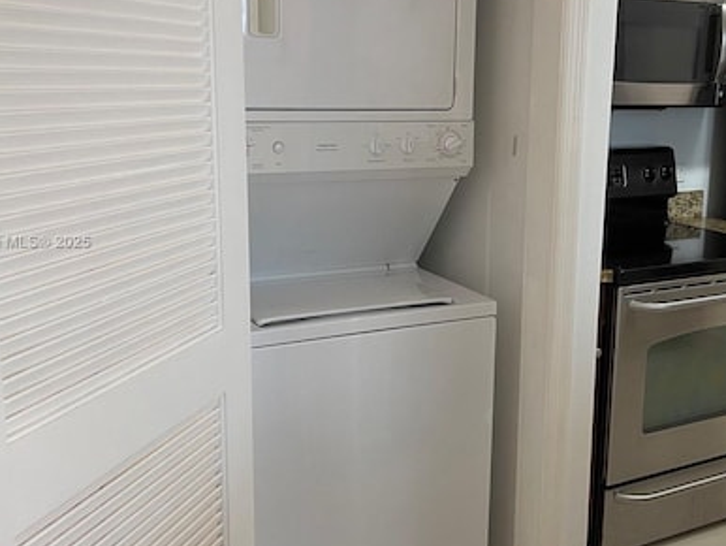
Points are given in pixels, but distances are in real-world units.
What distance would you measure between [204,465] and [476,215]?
42.9 inches

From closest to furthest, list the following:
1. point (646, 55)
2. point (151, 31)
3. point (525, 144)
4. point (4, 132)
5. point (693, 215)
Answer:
point (4, 132) → point (151, 31) → point (525, 144) → point (646, 55) → point (693, 215)

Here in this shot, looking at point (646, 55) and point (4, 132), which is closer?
point (4, 132)

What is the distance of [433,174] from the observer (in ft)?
6.93

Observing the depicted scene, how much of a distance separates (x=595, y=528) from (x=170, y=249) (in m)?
1.72

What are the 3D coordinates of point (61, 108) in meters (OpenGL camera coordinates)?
(-0.35, 0.19, -1.06)

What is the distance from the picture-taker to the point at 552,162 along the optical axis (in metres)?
1.94

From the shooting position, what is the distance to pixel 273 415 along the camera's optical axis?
6.21 ft

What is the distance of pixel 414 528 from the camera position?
6.94 feet

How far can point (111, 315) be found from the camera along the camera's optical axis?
1183mm

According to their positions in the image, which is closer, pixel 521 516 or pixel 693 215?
pixel 521 516

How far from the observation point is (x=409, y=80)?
200cm

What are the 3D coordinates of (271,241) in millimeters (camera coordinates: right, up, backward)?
(-213, 74, -2117)

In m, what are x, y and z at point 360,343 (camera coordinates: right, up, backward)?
(0.00, -0.15, -1.94)

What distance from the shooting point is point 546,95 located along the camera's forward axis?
194cm

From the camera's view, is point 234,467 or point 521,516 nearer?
point 234,467

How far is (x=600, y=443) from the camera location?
8.01ft

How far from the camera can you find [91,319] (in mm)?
1141

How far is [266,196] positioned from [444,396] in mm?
617

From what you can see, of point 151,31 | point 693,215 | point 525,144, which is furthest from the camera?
point 693,215

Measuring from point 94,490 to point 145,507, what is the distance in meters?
0.14

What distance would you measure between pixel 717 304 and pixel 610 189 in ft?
1.78

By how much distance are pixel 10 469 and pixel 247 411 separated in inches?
22.4
